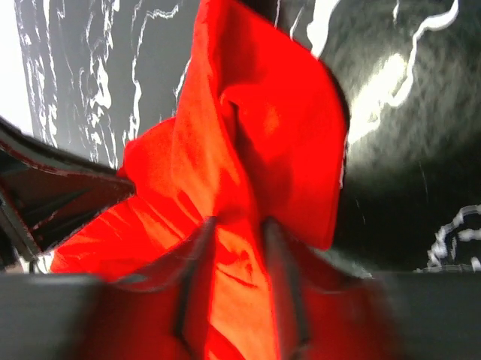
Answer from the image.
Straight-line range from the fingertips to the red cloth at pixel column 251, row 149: 0.04 m.
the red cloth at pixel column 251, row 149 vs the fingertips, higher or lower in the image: Higher.
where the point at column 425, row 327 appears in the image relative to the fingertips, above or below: Below.
